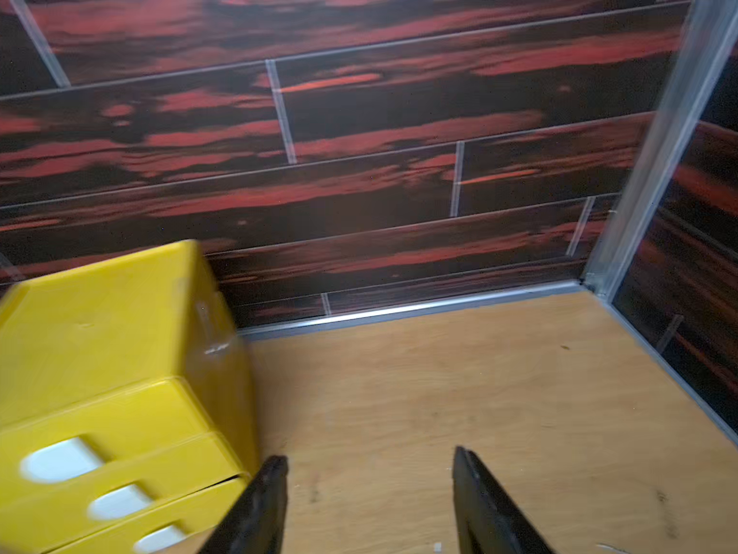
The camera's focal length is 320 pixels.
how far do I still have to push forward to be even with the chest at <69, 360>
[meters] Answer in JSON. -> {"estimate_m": 0.142}
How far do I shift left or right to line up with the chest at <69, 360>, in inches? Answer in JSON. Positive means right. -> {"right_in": -9.3}
